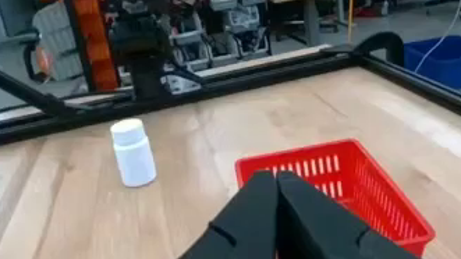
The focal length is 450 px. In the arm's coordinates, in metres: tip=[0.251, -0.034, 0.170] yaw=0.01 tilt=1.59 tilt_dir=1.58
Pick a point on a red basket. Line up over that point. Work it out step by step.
Red basket: at (334, 165)
Going straight down, the gripper lands: below the picture
Gap right in the picture: about 0.064 m
Gap up in the picture: about 0.272 m
Picture right, in the arm's axes = (cos(yaw), sin(yaw)) = (cos(0.01), sin(0.01)) = (1.000, 0.010)
Picture up, in the arm's axes = (-sin(yaw), cos(yaw)) = (-0.010, 1.000)
Move = gap right * picture right + gap up * picture up = 0.064 * (1.000, 0.010) + 0.272 * (-0.010, 1.000) = (0.061, 0.273) m
New position = tip + move = (0.251, -0.034) + (0.061, 0.273) = (0.312, 0.239) m
Distance to move = sqrt(0.061^2 + 0.273^2) = 0.280 m
Lined up to begin with (within 0.02 m)? 0.280 >= 0.02, so no
